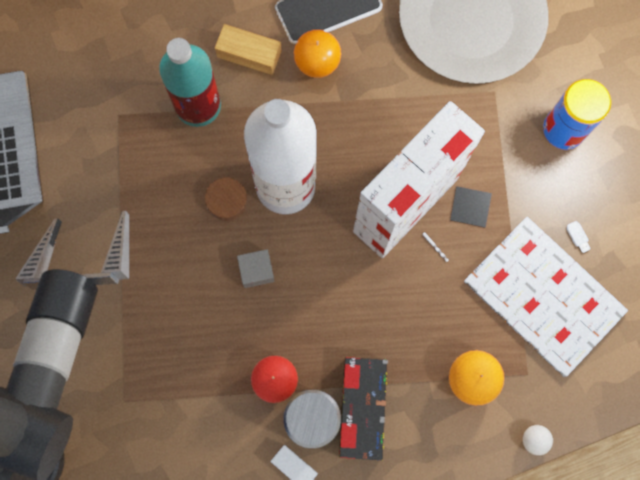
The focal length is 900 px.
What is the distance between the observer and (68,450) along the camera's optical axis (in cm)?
125.7

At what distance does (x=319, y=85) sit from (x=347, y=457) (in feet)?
1.814

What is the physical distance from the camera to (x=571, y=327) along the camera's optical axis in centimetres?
128.6

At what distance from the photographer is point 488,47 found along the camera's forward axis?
1385 mm

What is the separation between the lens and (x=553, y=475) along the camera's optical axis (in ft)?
6.078

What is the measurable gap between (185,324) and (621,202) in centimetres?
66.6

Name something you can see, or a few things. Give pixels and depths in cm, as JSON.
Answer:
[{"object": "can", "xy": [577, 114], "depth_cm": 123.8}]

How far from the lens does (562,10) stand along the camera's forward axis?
140.3 centimetres

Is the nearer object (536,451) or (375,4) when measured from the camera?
(536,451)

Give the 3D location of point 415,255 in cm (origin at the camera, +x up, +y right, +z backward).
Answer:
(-2.3, 13.9, -131.8)

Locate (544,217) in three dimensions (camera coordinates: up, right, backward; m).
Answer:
(0.033, 0.332, -1.333)

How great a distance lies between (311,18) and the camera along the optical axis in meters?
1.388

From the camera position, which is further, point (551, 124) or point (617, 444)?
point (617, 444)

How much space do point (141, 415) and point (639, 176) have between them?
0.808 metres

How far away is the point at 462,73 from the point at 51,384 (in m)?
0.753

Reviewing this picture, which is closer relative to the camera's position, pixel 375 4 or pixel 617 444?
pixel 375 4

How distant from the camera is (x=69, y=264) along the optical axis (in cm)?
131.2

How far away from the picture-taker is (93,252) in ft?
4.319
